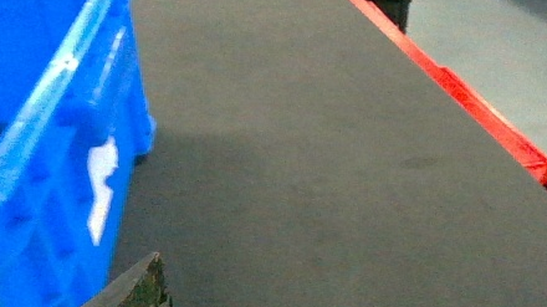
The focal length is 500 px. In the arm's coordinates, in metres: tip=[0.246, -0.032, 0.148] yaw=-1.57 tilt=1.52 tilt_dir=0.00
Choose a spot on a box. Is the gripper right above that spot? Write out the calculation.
Box: at (8, 160)
Spot straight below the gripper: below the picture
Gap right in the picture ≈ -0.136 m
Gap up in the picture ≈ 0.090 m
Picture right, in the arm's axes = (cos(yaw), sin(yaw)) = (cos(-1.57), sin(-1.57)) = (0.001, -1.000)
Picture up, in the arm's axes = (-sin(yaw), cos(yaw)) = (1.000, 0.001)
Move = gap right * picture right + gap up * picture up = -0.136 * (0.001, -1.000) + 0.090 * (1.000, 0.001) = (0.090, 0.136) m
Target = tip + move = (0.246, -0.032) + (0.090, 0.136) = (0.336, 0.104) m
Distance to move = sqrt(0.090^2 + 0.136^2) = 0.163 m
Lined up (within 0.02 m)? 0.163 >= 0.02, so no
